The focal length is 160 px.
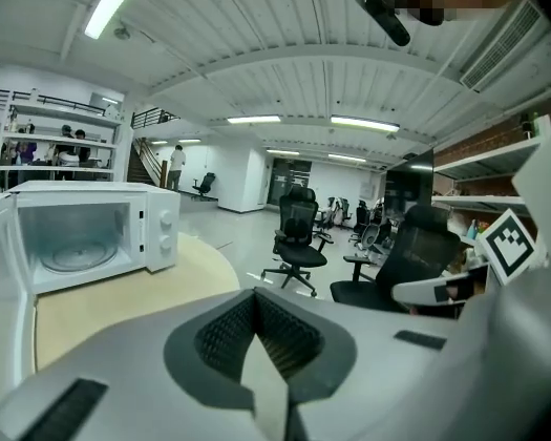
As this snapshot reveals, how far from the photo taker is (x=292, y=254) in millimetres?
1644

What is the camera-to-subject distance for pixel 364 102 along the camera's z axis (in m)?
2.273

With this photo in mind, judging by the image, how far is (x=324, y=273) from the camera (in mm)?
2346

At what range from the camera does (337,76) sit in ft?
5.793

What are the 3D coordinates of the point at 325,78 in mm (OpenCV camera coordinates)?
(849, -2156, 1860)

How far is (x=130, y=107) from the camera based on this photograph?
1.818 meters

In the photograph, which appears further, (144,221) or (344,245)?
(344,245)

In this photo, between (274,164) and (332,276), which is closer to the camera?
(332,276)

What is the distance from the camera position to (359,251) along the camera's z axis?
376.6cm

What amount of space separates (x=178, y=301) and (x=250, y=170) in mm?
5238

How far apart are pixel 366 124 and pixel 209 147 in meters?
4.940

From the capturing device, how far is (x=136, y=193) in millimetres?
322

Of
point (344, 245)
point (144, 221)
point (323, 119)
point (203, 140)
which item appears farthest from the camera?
point (203, 140)

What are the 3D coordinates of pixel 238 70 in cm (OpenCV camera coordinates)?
(-51.7, -240.4, 185.2)

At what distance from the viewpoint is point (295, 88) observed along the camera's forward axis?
2.284 m

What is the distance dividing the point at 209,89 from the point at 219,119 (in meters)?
1.584

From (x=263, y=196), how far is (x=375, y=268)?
178.97 inches

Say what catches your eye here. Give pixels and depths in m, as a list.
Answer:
- round table (127,302): 0.251 m
